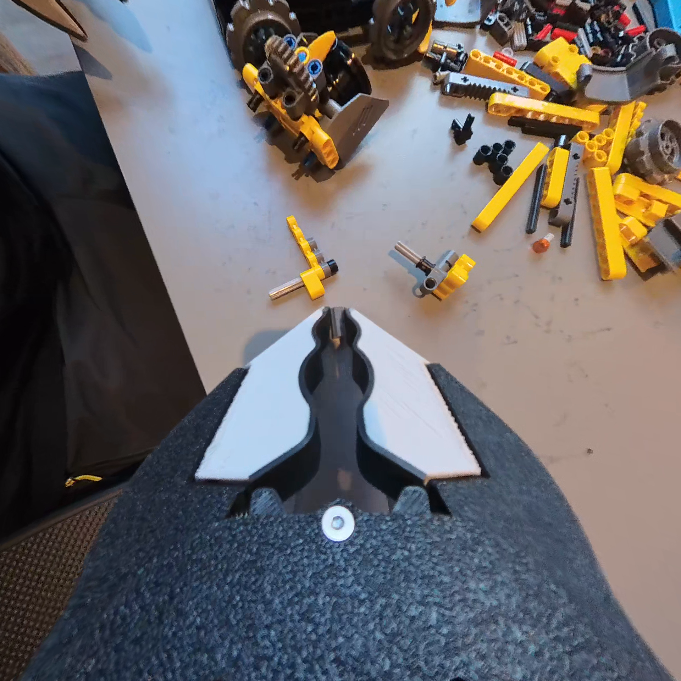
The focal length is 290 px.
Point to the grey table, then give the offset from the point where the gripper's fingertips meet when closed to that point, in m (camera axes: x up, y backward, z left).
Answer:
[206, 206], offset (0.061, -0.008, 0.075)

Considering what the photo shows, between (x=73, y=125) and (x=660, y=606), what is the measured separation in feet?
1.804

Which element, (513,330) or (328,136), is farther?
(513,330)

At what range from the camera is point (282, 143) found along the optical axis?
0.170m

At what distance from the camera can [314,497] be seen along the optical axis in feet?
0.455

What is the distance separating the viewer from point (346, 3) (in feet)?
0.533

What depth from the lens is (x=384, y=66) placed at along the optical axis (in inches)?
7.26

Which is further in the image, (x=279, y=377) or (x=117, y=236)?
(x=117, y=236)

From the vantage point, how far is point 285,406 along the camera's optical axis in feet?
0.264

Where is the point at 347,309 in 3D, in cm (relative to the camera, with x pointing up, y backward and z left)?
(1.6, -14.9, -0.3)

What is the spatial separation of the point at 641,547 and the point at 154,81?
37.1 cm

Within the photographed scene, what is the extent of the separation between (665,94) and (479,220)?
179 millimetres

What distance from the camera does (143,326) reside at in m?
0.239

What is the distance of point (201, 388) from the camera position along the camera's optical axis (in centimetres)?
25.5

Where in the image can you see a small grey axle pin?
(336, 326)

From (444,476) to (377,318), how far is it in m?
0.102

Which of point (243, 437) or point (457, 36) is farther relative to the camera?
point (457, 36)

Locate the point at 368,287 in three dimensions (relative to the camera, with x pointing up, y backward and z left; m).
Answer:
(0.030, -0.159, -0.016)

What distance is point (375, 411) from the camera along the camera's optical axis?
3.13 inches
